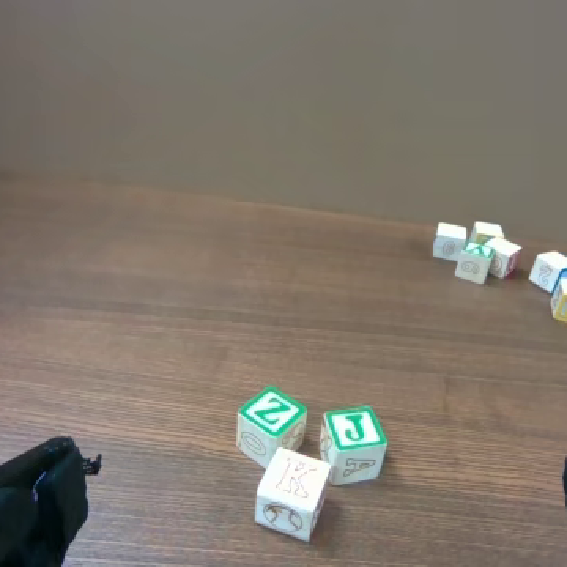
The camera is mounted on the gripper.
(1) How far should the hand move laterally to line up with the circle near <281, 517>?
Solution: 2.6 cm to the left
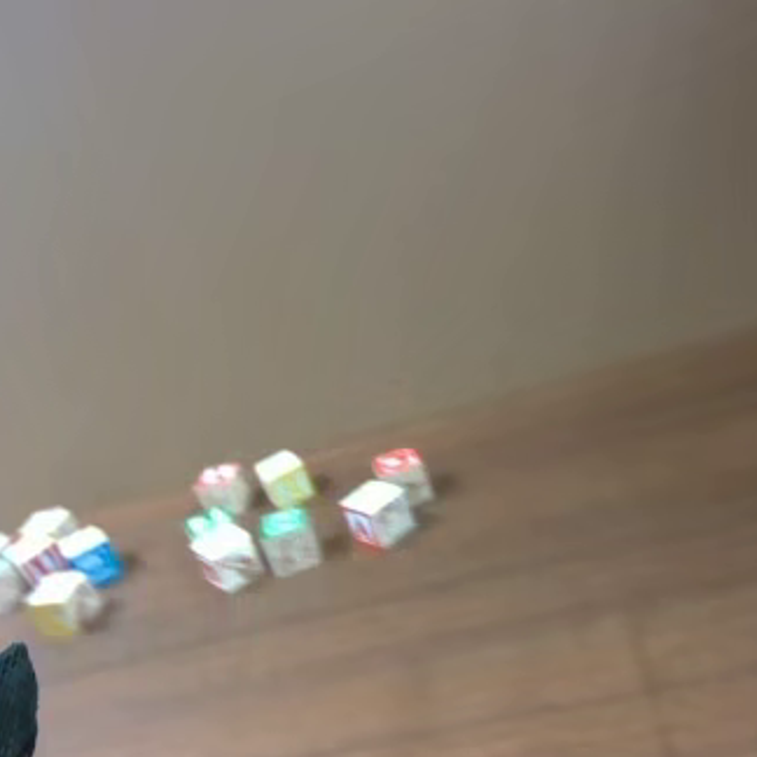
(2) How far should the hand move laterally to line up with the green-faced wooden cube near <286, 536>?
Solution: 7.5 cm to the left
